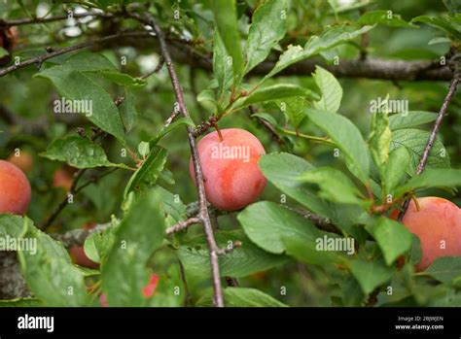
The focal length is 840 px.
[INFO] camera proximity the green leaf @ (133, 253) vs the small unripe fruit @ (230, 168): green leaf
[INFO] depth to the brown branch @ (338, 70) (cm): 68.9
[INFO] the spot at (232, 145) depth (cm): 48.2
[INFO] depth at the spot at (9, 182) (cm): 52.0
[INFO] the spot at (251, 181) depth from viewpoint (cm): 48.0
